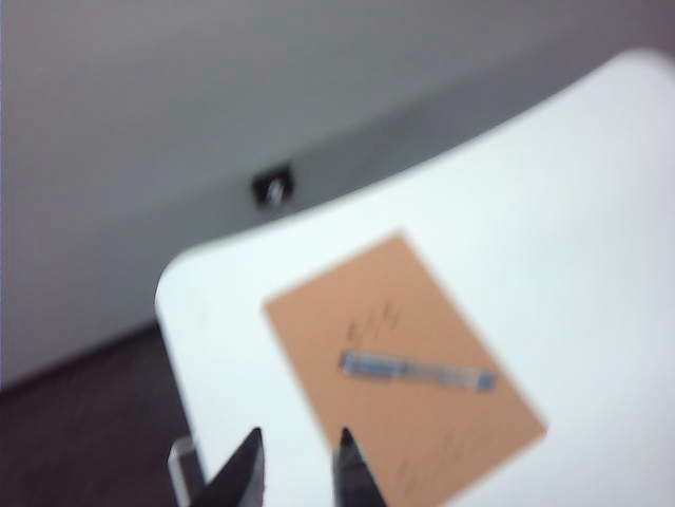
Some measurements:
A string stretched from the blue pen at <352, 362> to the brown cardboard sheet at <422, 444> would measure 9.9cm.
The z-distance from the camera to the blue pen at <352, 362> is 47.7cm.
